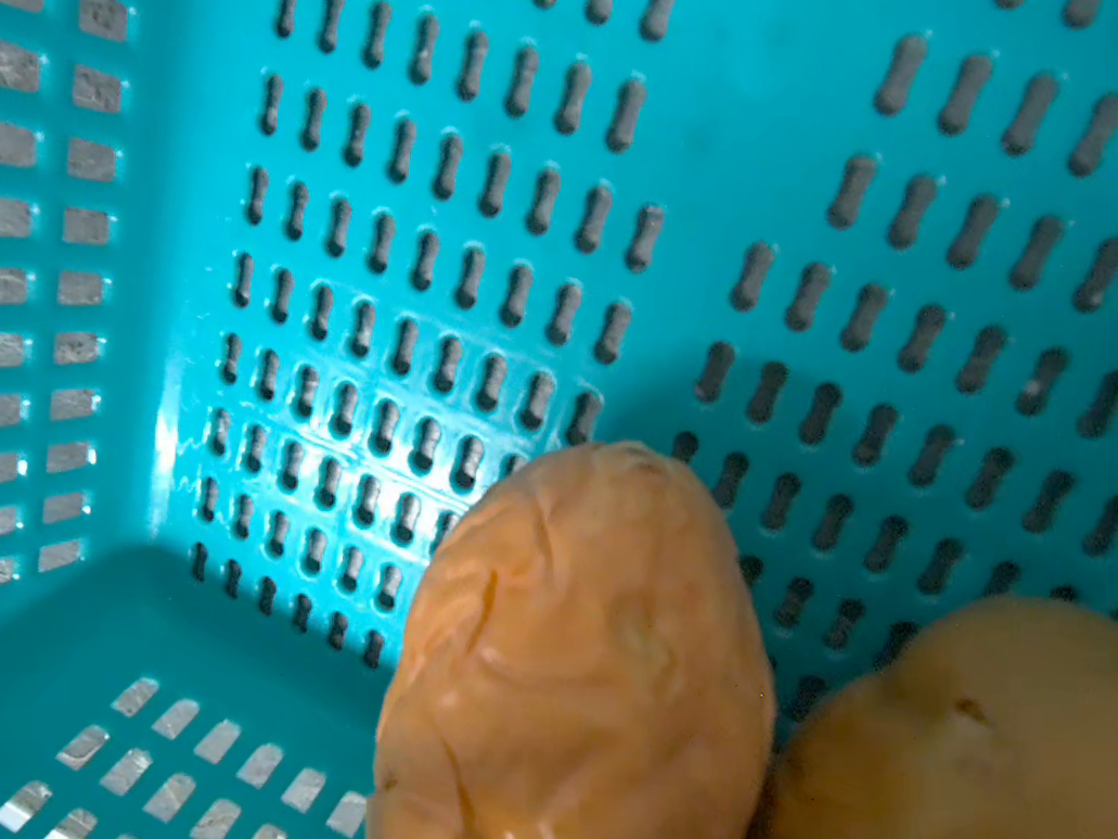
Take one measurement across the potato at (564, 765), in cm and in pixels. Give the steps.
True size ≈ 5.1 cm
Edges: (382, 715), (750, 816)
Size in the image = √((750 - 382)² + (816 - 715)²) = 382 px
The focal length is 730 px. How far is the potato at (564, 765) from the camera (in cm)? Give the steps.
Distance from the camera = focal length × true size / size in the image = 730 × 5.1 / 382 = 9.7 cm
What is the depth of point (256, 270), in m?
0.14
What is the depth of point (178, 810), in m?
0.14
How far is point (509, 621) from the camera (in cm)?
9.5
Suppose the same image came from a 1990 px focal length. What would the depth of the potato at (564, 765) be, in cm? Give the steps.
Distance from the camera = focal length × true size / size in the image = 1990 × 5.1 / 382 = 26.6 cm
